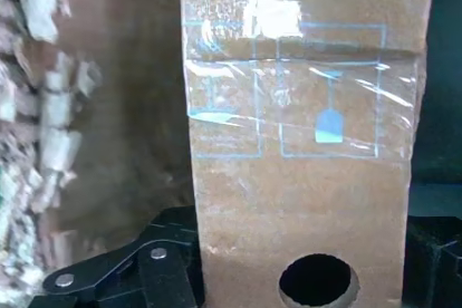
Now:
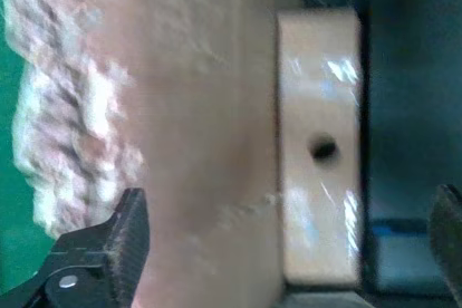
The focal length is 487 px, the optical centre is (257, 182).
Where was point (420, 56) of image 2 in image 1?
out of view
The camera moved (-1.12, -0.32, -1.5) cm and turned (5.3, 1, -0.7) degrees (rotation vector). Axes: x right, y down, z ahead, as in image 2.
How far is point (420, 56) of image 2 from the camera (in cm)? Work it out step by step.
In image 1: out of view, so can't triangulate
Depth ≈ 33.7 cm
